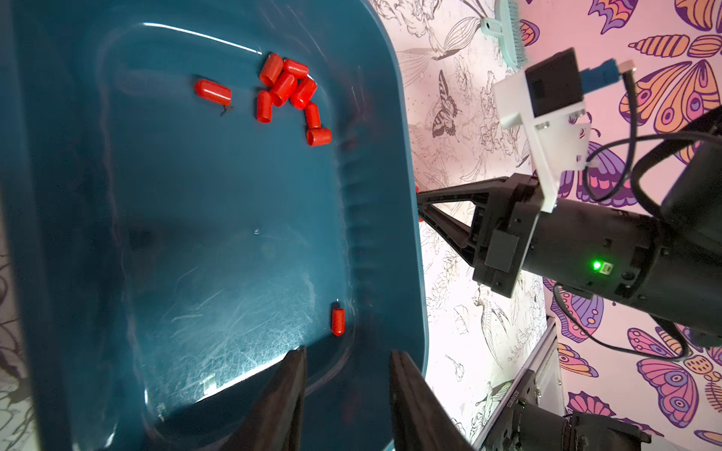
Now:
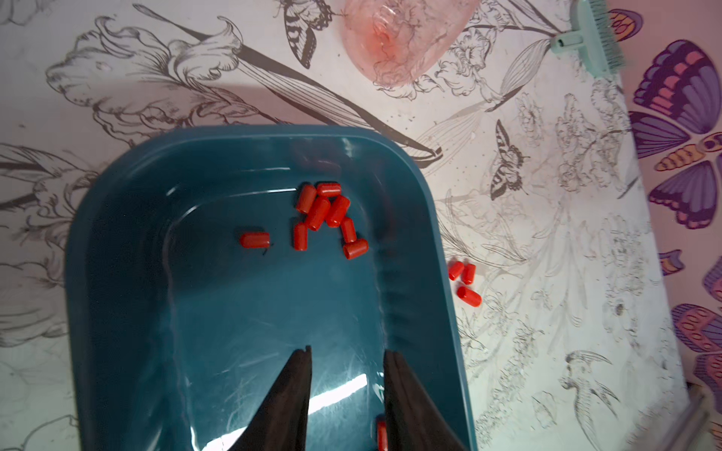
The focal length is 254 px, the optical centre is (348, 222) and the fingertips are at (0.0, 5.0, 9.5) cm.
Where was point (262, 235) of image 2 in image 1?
[222, 88]
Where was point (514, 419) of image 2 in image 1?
[440, 324]
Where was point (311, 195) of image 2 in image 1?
[278, 66]
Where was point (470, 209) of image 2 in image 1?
[416, 139]
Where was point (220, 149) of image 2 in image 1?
out of view
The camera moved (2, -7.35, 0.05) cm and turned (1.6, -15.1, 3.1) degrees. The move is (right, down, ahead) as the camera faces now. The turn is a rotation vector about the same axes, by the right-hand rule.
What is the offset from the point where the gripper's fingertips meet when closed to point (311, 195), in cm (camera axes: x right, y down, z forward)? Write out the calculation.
Match in image 1: (278, 66)
Lens distortion: small
Without the rotation = (278, 66) rotated by (-1.6, 15.1, -3.1) degrees = (340, 84)
Shift in y = 84 - 195 = -111 px
Pixels from centre = 84 - 222 = -138 px
Depth = (focal length * move down - pixels from centre * move ahead) / shift = (254 * (-7.35) - (-138) * 0.05) / (-111) = (-1866.9 - (-6.9)) / (-111) = -1860 / (-111) = 16.8 cm
Right of the camera ~ -2.4 cm
Down from the camera ~ -1.6 cm
Offset = (right, down, depth) - fingertips = (-2.4, -1.6, 16.8) - (0.0, 5.0, 9.5) = (-2.4, -6.6, 7.3) cm
Between the fingers? no
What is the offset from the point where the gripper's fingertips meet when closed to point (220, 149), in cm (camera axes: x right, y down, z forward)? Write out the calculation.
Match in image 1: out of view, so can't triangulate
Depth ~ 11.2 cm
Right of the camera ~ -5.6 cm
Down from the camera ~ -3.0 cm
Offset = (right, down, depth) - fingertips = (-5.6, -3.0, 11.2) - (0.0, 5.0, 9.5) = (-5.6, -8.0, 1.7) cm
Between the fingers? no
